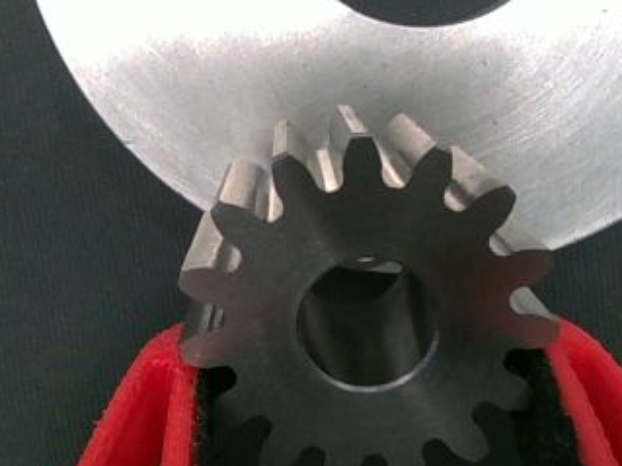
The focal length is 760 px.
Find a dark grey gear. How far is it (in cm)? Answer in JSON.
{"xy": [385, 373], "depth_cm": 8.4}
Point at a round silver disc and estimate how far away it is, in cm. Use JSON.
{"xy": [595, 86], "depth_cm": 12.6}
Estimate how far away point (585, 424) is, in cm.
7.2
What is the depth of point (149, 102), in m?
0.13
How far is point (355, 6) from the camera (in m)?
0.13
